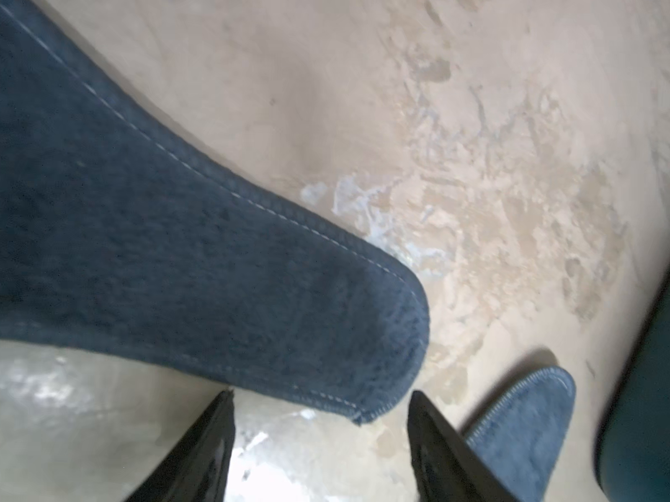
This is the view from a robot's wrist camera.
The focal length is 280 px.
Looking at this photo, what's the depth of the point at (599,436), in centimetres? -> 18.9
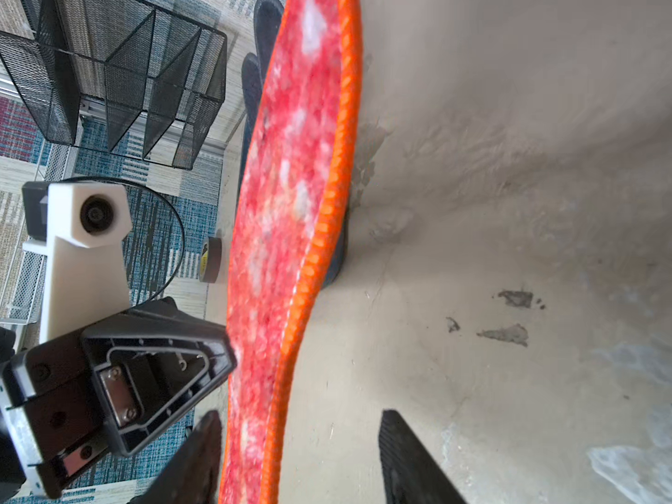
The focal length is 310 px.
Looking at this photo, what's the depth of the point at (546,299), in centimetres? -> 15.6
